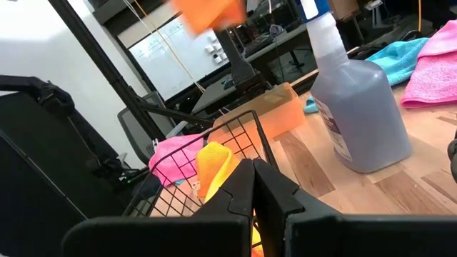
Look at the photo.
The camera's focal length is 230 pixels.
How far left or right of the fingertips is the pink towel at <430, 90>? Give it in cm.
31 to the right
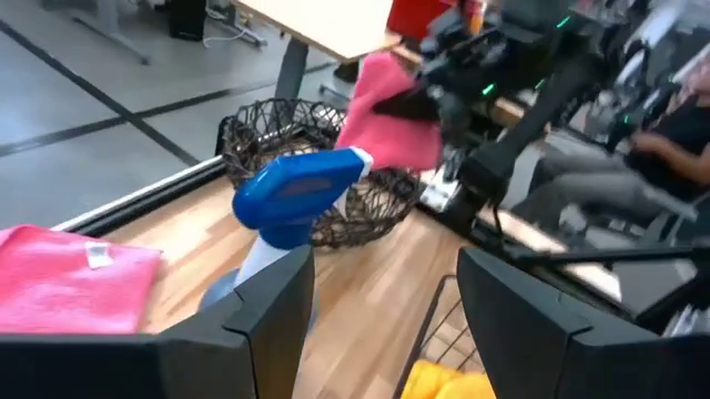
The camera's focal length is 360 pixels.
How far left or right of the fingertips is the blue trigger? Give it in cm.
5 to the left
